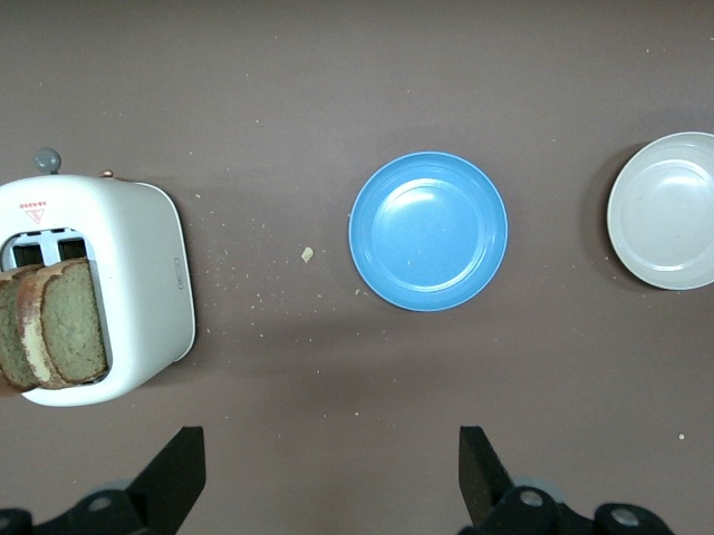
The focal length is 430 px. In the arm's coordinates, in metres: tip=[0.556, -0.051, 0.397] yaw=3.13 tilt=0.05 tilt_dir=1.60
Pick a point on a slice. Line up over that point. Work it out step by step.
Slice: at (58, 317)
Going straight down, the gripper lands at: (352, 278)
Gap right in the picture ≈ -0.242 m
Gap up in the picture ≈ 0.004 m
Picture right, in the arm's axes = (cos(yaw), sin(yaw)) = (cos(3.13), sin(3.13)) = (-1.000, 0.012)
Picture up, in the arm's axes = (-sin(yaw), cos(yaw)) = (-0.012, -1.000)
Move = gap right · picture right + gap up · picture up = -0.242 · (-1.000, 0.012) + 0.004 · (-0.012, -1.000) = (0.242, -0.007) m
New position = tip + move = (0.556, -0.051) + (0.242, -0.007) = (0.798, -0.058) m
Distance to move = √(0.242² + (-0.007)²) = 0.242 m
Lined up before moving (within 0.02 m)? 0.242 ≥ 0.02, so no
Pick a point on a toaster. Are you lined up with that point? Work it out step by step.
Toaster: at (119, 223)
Going straight down, the gripper lands at: (352, 278)
Gap right in the picture ≈ -0.219 m
Gap up in the picture ≈ 0.079 m
Picture right, in the arm's axes = (cos(yaw), sin(yaw)) = (cos(3.13), sin(3.13)) = (-1.000, 0.012)
Picture up, in the arm's axes = (-sin(yaw), cos(yaw)) = (-0.012, -1.000)
Move = gap right · picture right + gap up · picture up = -0.219 · (-1.000, 0.012) + 0.079 · (-0.012, -1.000) = (0.218, -0.082) m
New position = tip + move = (0.556, -0.051) + (0.218, -0.082) = (0.774, -0.133) m
Distance to move = √(0.218² + (-0.082)²) = 0.233 m
Lined up (within 0.02 m)? 0.233 ≥ 0.02, so no
